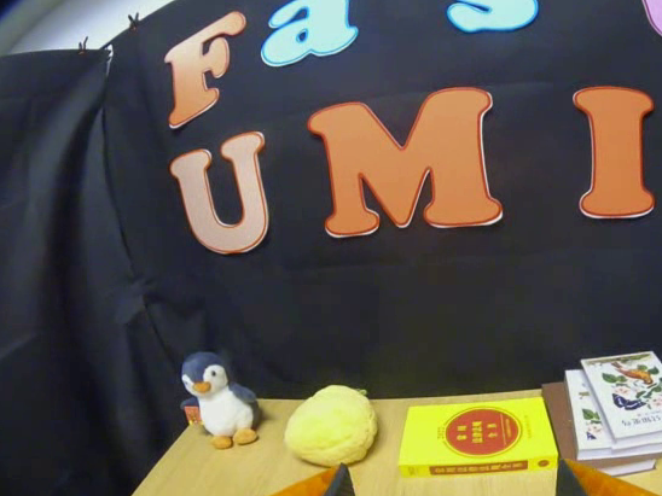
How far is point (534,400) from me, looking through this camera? ~60.5 cm
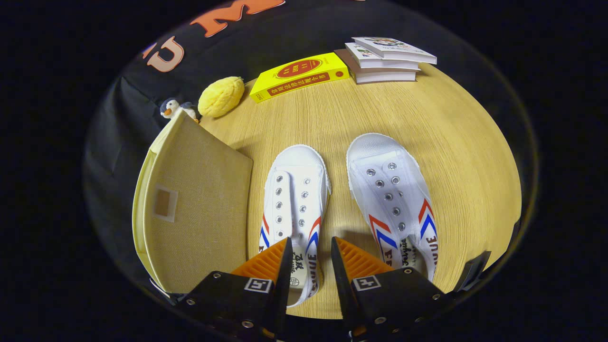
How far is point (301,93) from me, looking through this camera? ~32.7 cm
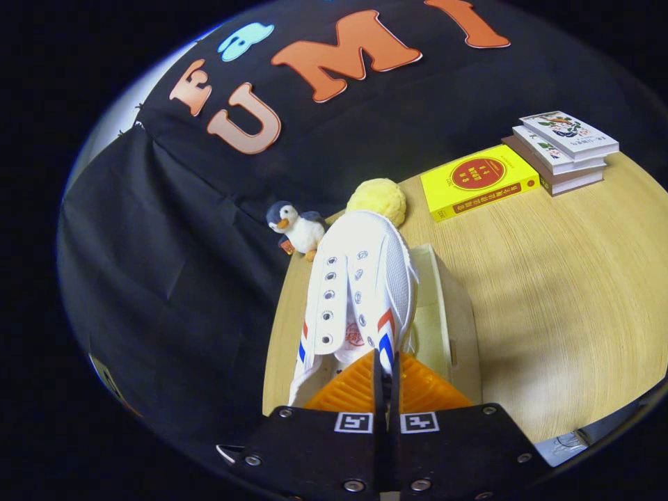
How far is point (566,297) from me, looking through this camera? ~19.3 cm
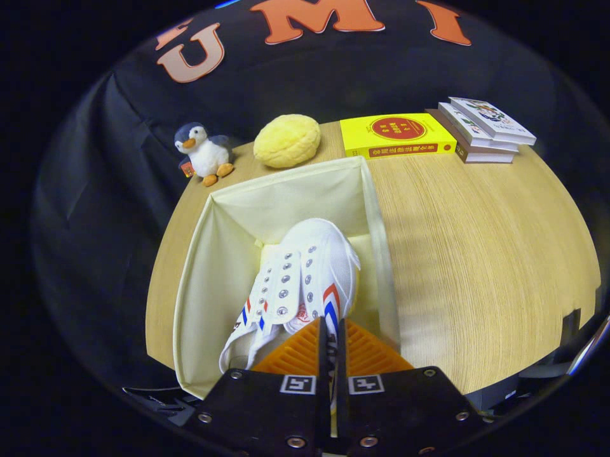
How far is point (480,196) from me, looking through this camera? ~29.1 cm
